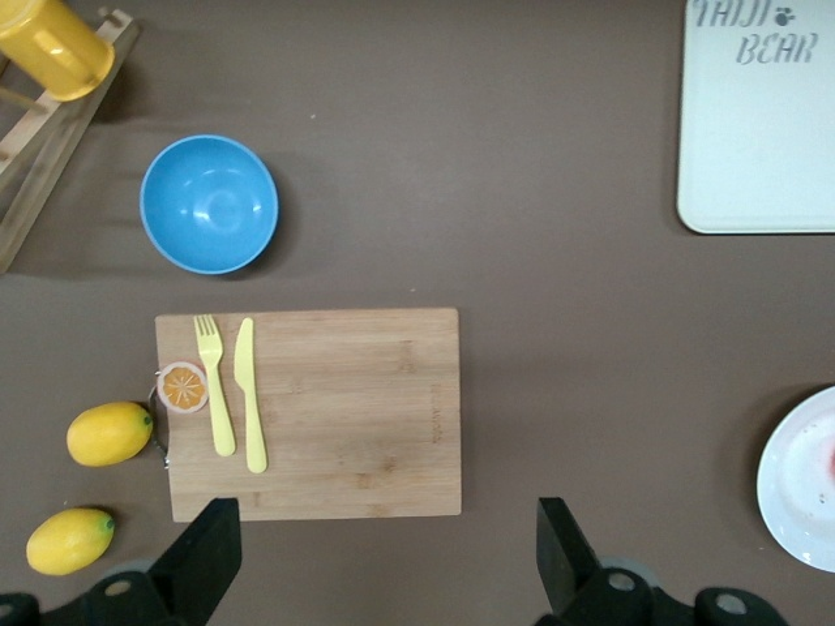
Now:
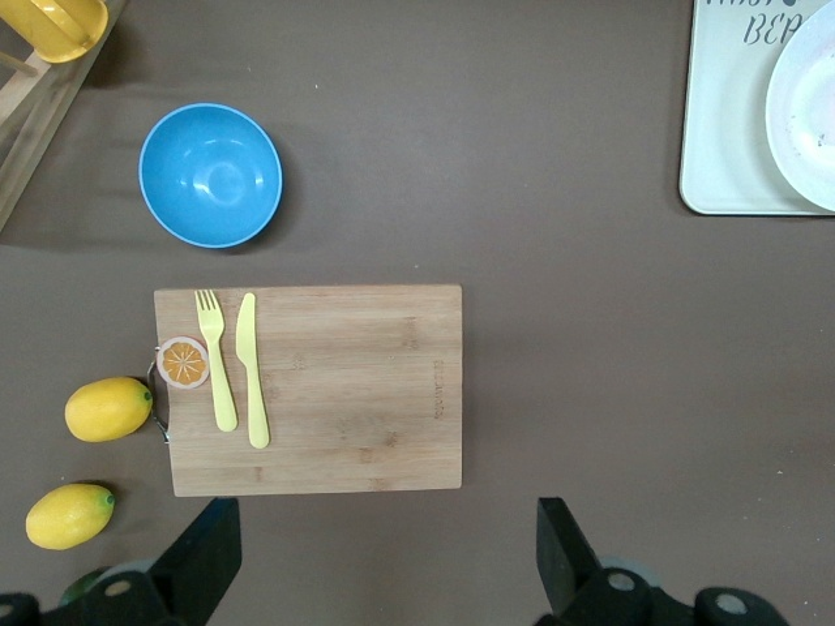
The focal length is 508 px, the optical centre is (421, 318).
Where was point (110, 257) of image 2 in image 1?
[114, 284]
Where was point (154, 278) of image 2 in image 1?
[155, 304]
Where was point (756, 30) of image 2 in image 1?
[749, 50]
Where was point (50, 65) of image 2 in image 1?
[60, 103]
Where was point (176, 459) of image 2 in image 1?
[176, 484]
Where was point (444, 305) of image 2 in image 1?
[440, 329]
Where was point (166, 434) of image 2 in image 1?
[165, 459]
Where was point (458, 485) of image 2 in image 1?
[458, 512]
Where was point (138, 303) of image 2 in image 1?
[141, 328]
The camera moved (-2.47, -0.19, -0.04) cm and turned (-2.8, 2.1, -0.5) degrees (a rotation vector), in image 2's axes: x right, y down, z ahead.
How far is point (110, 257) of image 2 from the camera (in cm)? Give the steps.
Same point in image 1: (114, 284)
Lens distortion: small
Corrected for the turn = (114, 284) rotated by (2.8, -2.1, 0.5) degrees = (87, 255)
Parallax in x = 87 - 110 = -23 px
Pixels from centre = 87 - 421 = -334 px
Depth = (focal length * move right - pixels from centre * move ahead) / parallax = (508 * (-2.47) - (-334) * (-0.04)) / (-23) = (-1254.76 - 13.36) / (-23) = -1268.12 / (-23) = 55.1 cm
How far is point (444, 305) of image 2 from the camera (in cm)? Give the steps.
Same point in image 1: (440, 329)
Lens distortion: small
Corrected for the turn = (440, 329) rotated by (2.8, -2.1, 0.5) degrees = (421, 304)
Parallax in x = 421 - 444 = -23 px
Pixels from centre = 421 - 421 = 0 px
Depth = (focal length * move right - pixels from centre * move ahead) / parallax = (508 * (-2.47) - 0 * (-0.04)) / (-23) = (-1254.76 - 0) / (-23) = -1254.76 / (-23) = 54.6 cm
